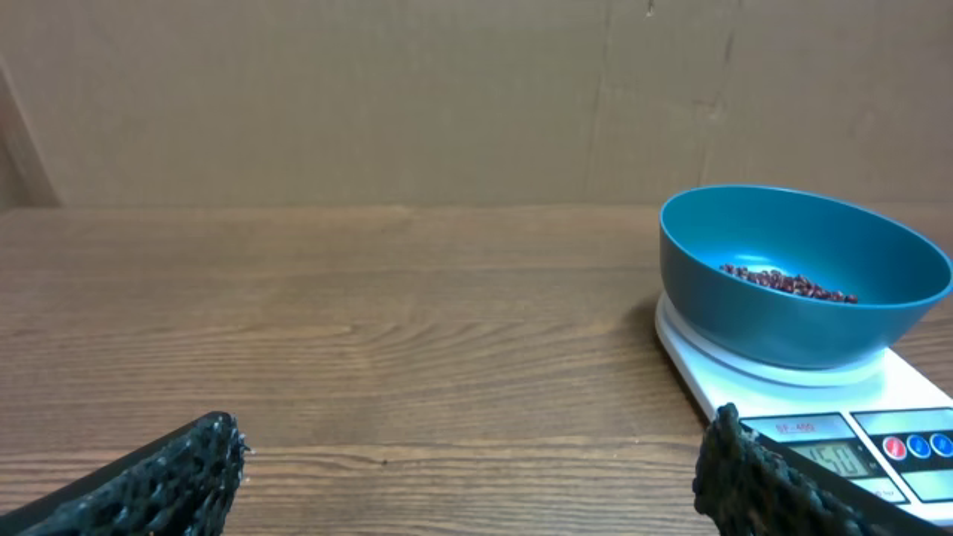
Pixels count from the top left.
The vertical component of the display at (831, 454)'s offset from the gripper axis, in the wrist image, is 5.4 inches down.
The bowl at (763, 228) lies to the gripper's right.
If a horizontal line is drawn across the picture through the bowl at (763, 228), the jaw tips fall below it.
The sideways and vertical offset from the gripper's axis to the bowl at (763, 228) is 9.1 inches right and 2.7 inches down.
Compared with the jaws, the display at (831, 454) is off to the right.
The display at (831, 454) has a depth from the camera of 10.4 inches.
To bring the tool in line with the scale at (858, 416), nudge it right.
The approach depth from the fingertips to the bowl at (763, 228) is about 11.5 inches.
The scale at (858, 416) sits 11.1 inches from the camera.
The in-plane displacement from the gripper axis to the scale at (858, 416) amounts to 8.9 inches right and 5.1 inches down.
